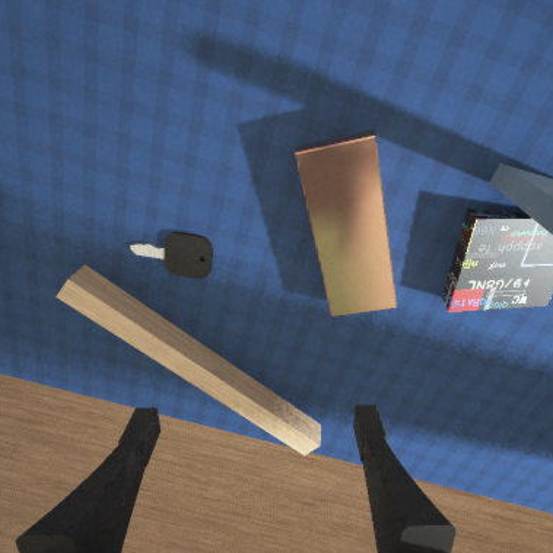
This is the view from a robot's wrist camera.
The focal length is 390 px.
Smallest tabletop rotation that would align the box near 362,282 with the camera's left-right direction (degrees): 76
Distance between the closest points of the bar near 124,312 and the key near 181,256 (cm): 3
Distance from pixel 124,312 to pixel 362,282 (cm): 14
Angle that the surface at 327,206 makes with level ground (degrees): 0
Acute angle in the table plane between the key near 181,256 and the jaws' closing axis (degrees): 7
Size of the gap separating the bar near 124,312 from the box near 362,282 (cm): 8
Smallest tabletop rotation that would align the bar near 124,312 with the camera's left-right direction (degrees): 40
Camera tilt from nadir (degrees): 31
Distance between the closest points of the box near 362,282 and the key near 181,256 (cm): 6
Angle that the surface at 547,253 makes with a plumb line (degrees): 76
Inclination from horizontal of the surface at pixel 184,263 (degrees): 0
